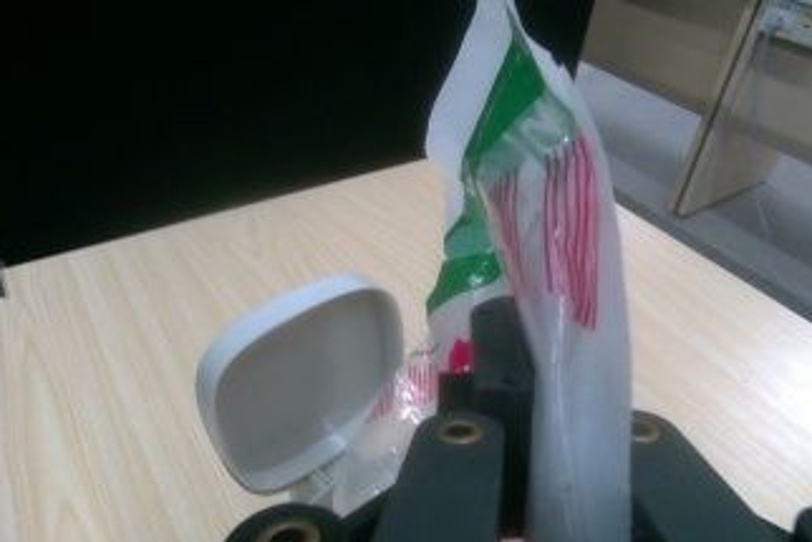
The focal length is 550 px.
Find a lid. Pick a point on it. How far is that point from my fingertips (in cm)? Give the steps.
Where the fingertips would meet: at (506, 334), depth ≈ 11.2 cm
Lid: at (298, 366), depth ≈ 18.2 cm
Forward = object depth - fingertip depth = 18.2 - 11.2 = 7.0 cm
Right of the fingertips ≈ -6.3 cm
Down from the fingertips ≈ 1.5 cm
Straight-line distance = sqrt(forward^2 + right^2 + down^2) = sqrt(7.0^2 + (-6.3)^2 + 1.5^2) = 9.5 cm
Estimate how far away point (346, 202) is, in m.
0.544
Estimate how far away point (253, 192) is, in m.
0.745
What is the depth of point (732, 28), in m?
1.513
